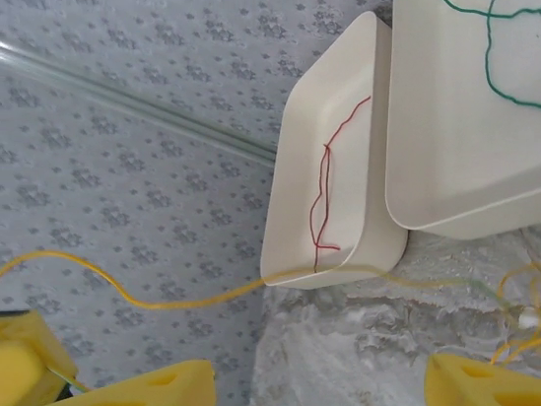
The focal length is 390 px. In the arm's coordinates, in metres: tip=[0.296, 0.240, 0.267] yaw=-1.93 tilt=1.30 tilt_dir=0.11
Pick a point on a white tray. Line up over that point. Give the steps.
White tray: pixel (481, 166)
Going straight down, the gripper lands: right of the picture
Error right in the picture: about -0.070 m
Error up in the picture: about 0.238 m
Picture right, in the arm's axes = (cos(yaw), sin(yaw)) = (cos(-1.93), sin(-1.93)) = (-0.352, -0.936)
Picture up, in the arm's axes = (-sin(yaw), cos(yaw)) = (0.936, -0.352)
Move = error right * picture right + error up * picture up = -0.070 * (-0.352, -0.936) + 0.238 * (0.936, -0.352) = (0.247, -0.018) m
Target = tip + move = (0.296, 0.240) + (0.247, -0.018) = (0.543, 0.222) m
Length of the move = sqrt(0.247^2 + (-0.018)^2) = 0.248 m
Lined up to begin with (within 0.02 m)? 0.248 >= 0.02, so no
